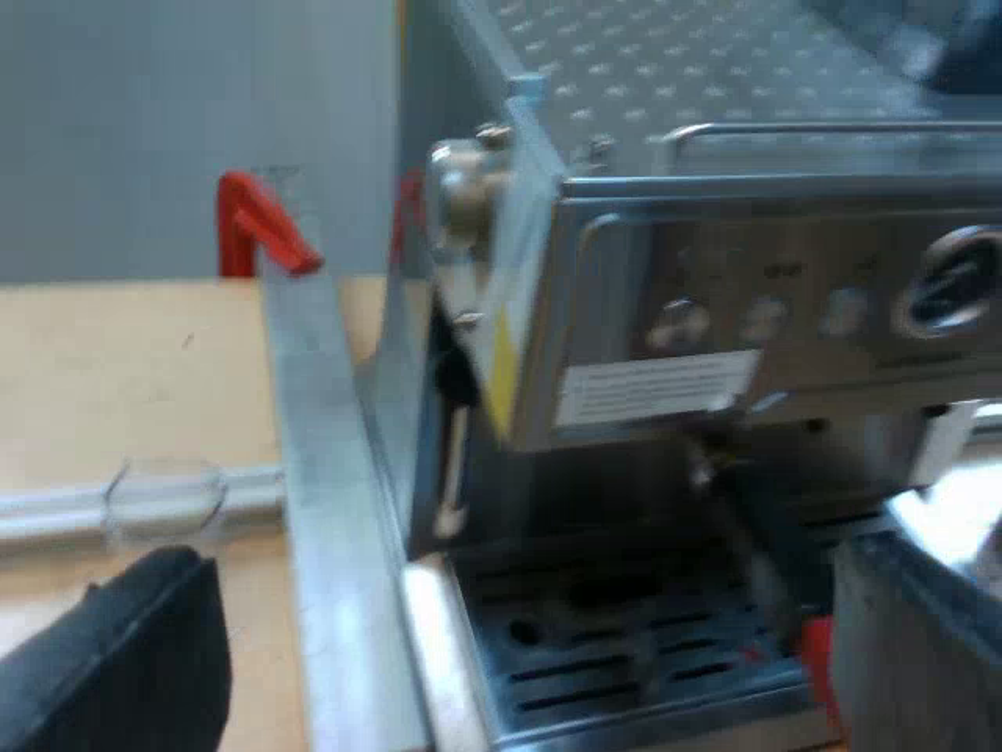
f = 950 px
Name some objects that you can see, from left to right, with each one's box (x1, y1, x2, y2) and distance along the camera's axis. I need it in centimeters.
- metal bar: [0, 465, 285, 550]; 54.2 cm
- red clamp: [216, 171, 324, 277]; 77.4 cm
- metal bar: [258, 171, 427, 752]; 44.3 cm
- silver espresso machine: [357, 0, 1002, 750]; 27.5 cm

